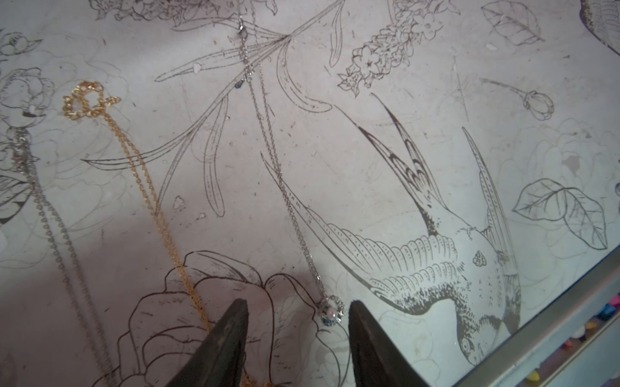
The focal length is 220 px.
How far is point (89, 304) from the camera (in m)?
0.108
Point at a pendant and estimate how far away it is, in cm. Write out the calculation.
Pixel: (330, 305)
Edges: (320, 314), (344, 306)
Size in pixels = √((344 - 320)² + (314 - 306)²) = 25 px
Real size ≈ 1.4 cm
Depth = focal length · real size / size in pixels = 220 · 1.4 / 25 = 12.3 cm
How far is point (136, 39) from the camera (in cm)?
12.8
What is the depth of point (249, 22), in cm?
13.6
